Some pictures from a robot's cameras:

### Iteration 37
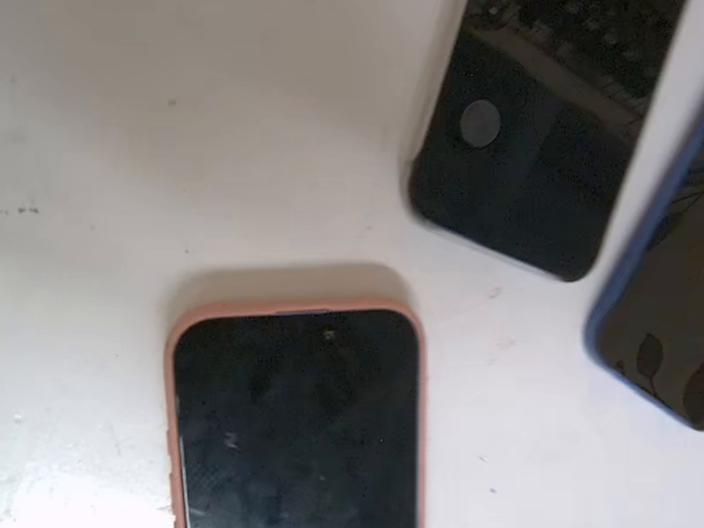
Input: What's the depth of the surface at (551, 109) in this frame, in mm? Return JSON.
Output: {"answer_mm": 186}

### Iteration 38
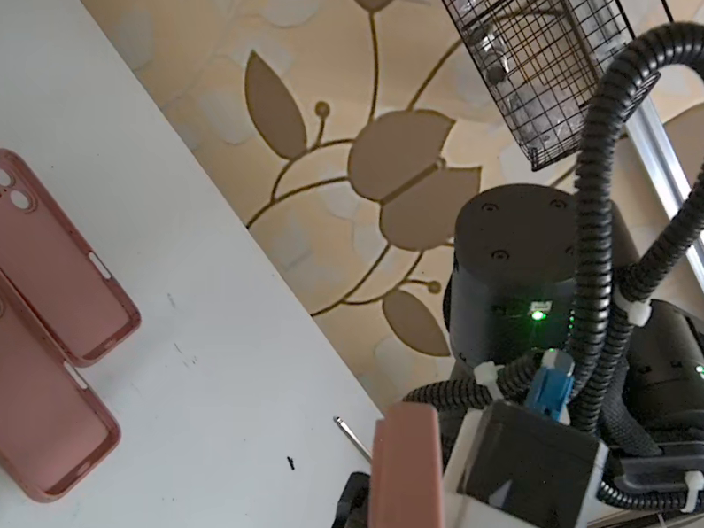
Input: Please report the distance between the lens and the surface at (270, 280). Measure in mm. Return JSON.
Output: {"answer_mm": 675}
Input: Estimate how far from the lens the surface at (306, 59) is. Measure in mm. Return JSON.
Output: {"answer_mm": 677}
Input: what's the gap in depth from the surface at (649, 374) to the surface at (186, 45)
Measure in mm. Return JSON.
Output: {"answer_mm": 446}
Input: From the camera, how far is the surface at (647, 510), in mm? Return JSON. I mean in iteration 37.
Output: {"answer_mm": 214}

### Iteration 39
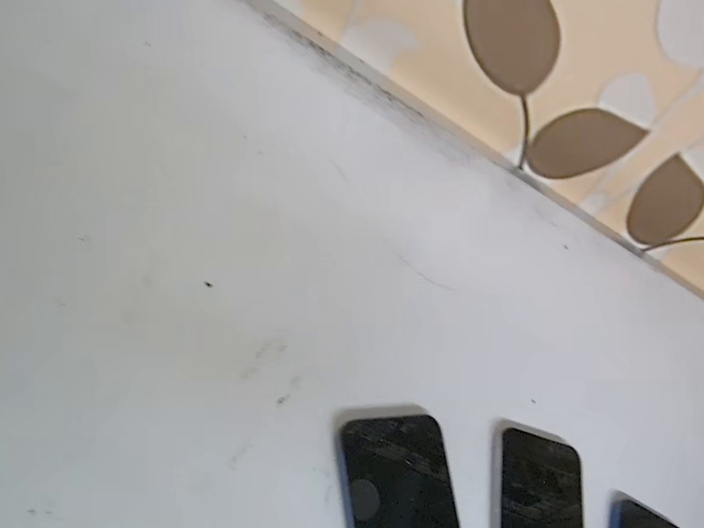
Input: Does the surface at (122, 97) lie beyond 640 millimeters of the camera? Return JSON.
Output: {"answer": false}
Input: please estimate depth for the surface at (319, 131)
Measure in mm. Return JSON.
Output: {"answer_mm": 455}
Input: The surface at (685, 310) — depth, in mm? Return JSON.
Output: {"answer_mm": 557}
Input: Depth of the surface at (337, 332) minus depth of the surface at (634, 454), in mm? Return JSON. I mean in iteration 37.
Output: {"answer_mm": -39}
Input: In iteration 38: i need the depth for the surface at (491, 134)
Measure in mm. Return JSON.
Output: {"answer_mm": 650}
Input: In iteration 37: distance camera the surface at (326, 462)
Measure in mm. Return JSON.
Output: {"answer_mm": 174}
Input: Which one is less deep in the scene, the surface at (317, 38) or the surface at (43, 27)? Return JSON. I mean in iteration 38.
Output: {"answer": "surface at (43, 27)"}
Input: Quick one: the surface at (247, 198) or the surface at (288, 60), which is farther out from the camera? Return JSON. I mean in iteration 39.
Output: {"answer": "surface at (288, 60)"}
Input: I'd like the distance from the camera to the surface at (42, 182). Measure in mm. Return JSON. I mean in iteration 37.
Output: {"answer_mm": 161}
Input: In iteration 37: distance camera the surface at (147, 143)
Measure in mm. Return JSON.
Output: {"answer_mm": 166}
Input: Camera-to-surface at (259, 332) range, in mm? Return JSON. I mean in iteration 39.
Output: {"answer_mm": 355}
